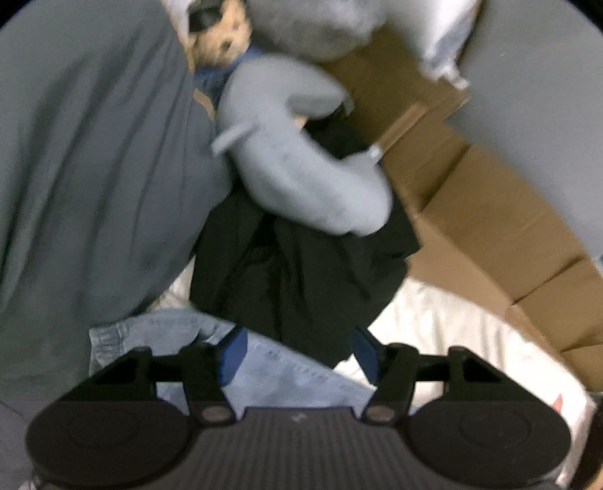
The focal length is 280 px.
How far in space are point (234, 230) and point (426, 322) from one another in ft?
1.080

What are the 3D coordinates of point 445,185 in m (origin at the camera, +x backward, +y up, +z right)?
(-0.439, 0.133, 0.262)

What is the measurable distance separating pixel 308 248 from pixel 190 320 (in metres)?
0.172

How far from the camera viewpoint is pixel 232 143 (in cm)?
26.3

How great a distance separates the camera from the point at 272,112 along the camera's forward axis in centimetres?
29.1

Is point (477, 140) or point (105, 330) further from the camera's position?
point (477, 140)

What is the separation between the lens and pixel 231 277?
33.4 cm

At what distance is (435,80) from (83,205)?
45.1 cm

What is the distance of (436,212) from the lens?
1.627 ft

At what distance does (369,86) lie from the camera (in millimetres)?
356

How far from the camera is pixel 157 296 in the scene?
1.041 ft

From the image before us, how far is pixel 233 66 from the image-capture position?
296mm

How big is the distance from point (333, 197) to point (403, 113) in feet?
0.678

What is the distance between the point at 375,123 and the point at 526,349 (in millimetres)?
538

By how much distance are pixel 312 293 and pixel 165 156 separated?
228mm

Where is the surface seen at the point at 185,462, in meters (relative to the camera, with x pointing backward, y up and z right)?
(-0.040, -0.039, -0.022)

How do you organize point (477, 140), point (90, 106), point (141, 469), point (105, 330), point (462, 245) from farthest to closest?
point (462, 245) > point (477, 140) > point (105, 330) > point (90, 106) > point (141, 469)

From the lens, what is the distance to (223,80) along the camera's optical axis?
0.314 meters

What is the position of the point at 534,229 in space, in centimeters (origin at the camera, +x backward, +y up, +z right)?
(-36.2, 5.4, 41.8)

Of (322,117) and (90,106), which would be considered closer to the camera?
(90,106)

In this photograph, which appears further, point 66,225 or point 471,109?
point 471,109

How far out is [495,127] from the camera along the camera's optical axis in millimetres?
325

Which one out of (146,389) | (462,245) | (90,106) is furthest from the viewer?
(462,245)
